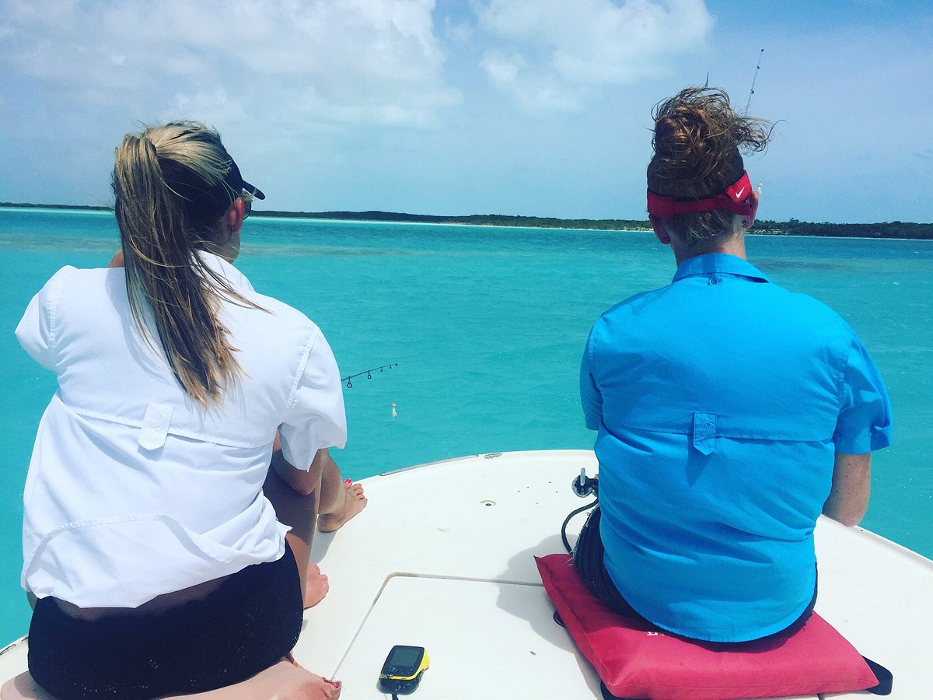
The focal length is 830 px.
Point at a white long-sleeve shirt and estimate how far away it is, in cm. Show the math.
Location: (158, 444)
Endpoints: (29, 587), (284, 304)
Apparent span = sqrt((284 - 29)^2 + (587 - 304)^2) = 381 px
True span: about 57.2 cm
Distance = focal length * true span / apparent span = 830 * 57.2 / 381 = 124.6 cm
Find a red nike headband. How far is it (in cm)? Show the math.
Location: (704, 204)
Endpoints: (648, 209), (750, 195)
Apparent span = sqrt((750 - 648)^2 + (209 - 195)^2) = 103 px
True span: about 17.2 cm
Distance = focal length * true span / apparent span = 830 * 17.2 / 103 = 138.6 cm
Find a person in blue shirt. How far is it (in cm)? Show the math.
Location: (719, 409)
Endpoints: (715, 92), (723, 640)
Apparent span = sqrt((723 - 715)^2 + (640 - 92)^2) = 548 px
True span: about 90.3 cm
Distance = focal length * true span / apparent span = 830 * 90.3 / 548 = 136.8 cm
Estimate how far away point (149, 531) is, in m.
1.227
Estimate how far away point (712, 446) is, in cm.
132.6
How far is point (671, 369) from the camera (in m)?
1.332
